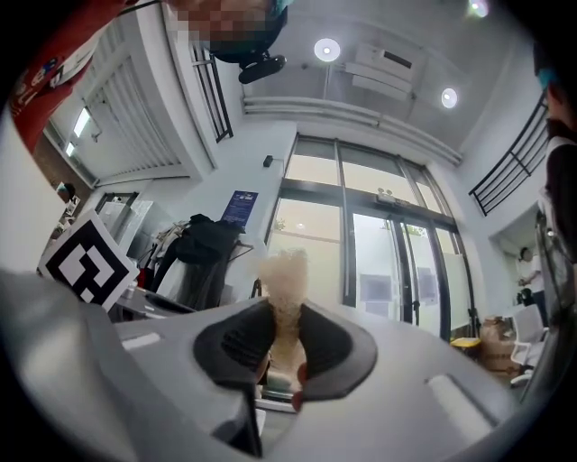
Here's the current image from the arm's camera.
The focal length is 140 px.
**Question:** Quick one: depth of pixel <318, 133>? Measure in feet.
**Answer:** 9.1

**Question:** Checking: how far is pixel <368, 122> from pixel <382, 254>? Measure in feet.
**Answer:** 10.0

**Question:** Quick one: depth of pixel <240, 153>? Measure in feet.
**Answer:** 6.3

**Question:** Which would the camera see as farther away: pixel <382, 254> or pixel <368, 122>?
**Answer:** pixel <368, 122>

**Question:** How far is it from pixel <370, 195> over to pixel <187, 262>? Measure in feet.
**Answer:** 7.7

